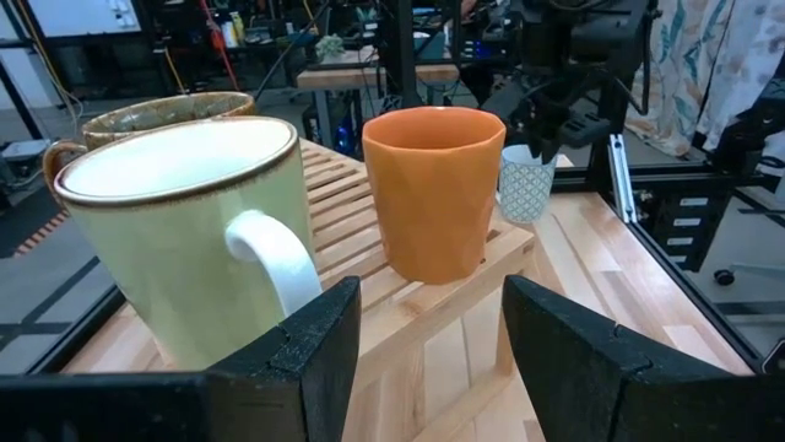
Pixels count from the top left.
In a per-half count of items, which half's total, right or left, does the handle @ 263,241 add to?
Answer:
left
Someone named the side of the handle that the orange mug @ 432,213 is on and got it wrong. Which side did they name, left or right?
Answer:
left
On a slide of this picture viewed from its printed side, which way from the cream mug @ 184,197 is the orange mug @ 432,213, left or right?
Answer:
right
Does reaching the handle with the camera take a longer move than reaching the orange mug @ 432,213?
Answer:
no
